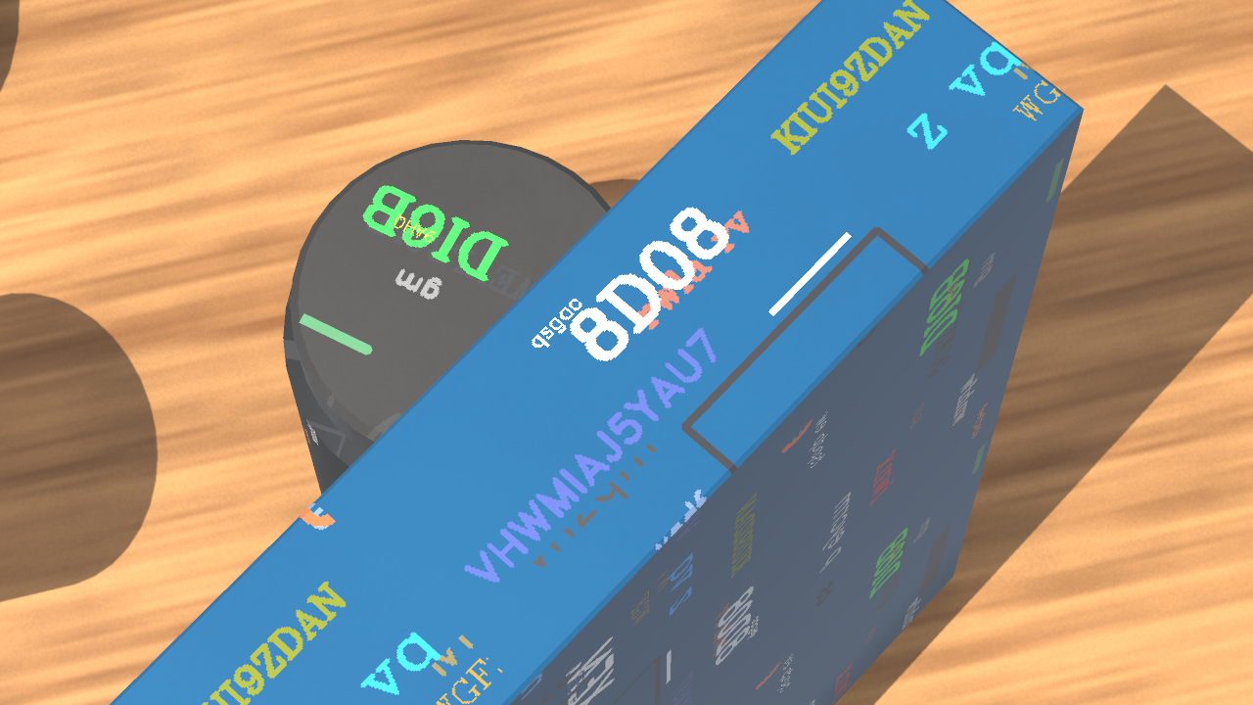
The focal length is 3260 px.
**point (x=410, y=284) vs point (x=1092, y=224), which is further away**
point (x=1092, y=224)

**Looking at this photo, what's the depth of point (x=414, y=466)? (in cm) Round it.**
55

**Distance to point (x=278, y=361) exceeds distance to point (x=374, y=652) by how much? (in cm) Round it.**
31

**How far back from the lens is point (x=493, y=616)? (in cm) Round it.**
54

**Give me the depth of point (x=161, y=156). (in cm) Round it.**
88

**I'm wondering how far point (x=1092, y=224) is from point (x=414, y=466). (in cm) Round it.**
35

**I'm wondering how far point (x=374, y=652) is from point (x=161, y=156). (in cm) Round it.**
36

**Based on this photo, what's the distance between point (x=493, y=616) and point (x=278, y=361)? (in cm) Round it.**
32

